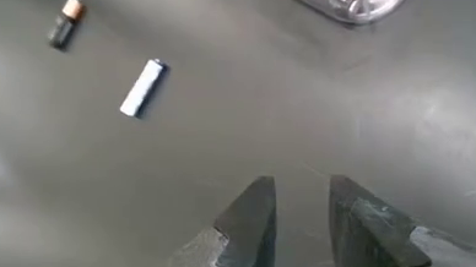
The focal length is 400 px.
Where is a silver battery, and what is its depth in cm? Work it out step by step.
Pixel: (153, 69)
Edge pixels: (127, 114), (158, 61)
Size in pixels = sqrt((158 - 127)^2 + (114 - 61)^2) = 61 px
Real size: about 4.5 cm
Depth = focal length * real size / size in pixels = 400 * 4.5 / 61 = 29.5 cm
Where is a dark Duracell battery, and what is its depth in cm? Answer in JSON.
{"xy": [69, 17], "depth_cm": 33.4}
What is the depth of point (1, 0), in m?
0.383
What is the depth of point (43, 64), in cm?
34.1
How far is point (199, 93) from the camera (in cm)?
26.8
